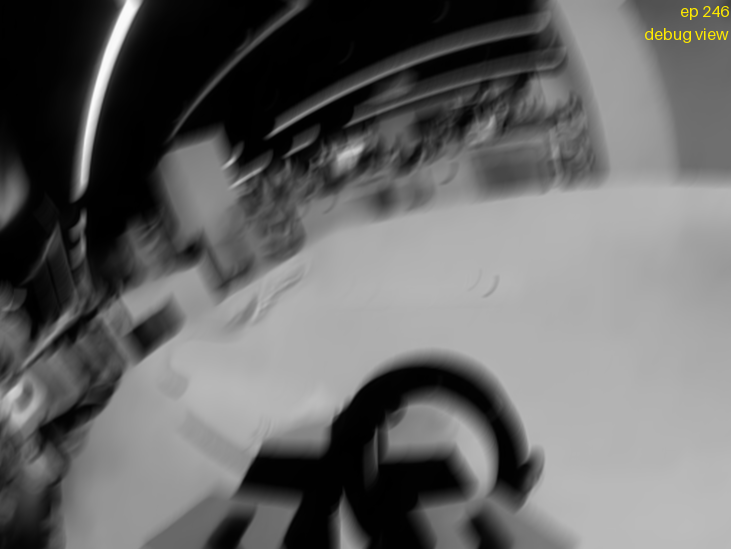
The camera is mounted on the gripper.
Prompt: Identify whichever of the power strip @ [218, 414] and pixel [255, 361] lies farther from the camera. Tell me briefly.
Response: Farther: pixel [255, 361]

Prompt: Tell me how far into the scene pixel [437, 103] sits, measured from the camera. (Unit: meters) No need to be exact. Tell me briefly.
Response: Around 4.7 m.

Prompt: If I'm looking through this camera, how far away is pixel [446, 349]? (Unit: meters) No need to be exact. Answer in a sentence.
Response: It's roughly 0.3 m from the lens.

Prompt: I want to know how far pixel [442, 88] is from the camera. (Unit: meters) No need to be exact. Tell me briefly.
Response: Roughly 4.6 m from the viewpoint.

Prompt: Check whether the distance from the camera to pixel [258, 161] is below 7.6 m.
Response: Yes.

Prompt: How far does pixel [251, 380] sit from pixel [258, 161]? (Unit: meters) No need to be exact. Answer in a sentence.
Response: They're about 5.6 m apart.

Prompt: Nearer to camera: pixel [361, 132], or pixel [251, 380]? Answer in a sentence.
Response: Pixel [251, 380] sits closer.

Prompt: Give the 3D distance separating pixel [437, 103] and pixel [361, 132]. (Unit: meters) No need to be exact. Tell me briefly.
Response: Looks like 1.5 m.

